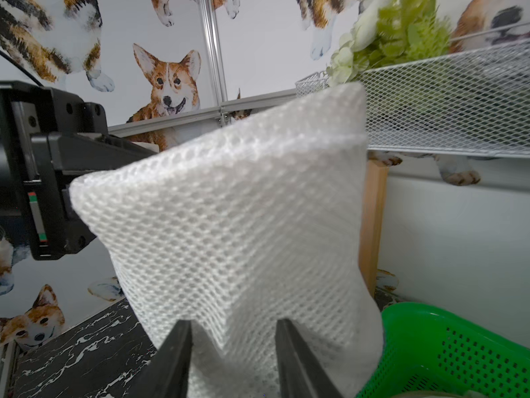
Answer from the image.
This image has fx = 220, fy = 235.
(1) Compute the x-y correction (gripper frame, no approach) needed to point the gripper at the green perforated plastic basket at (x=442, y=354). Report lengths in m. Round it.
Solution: Right 0.32 m; down 0.27 m
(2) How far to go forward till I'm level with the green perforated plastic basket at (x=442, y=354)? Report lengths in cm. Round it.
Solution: 15 cm
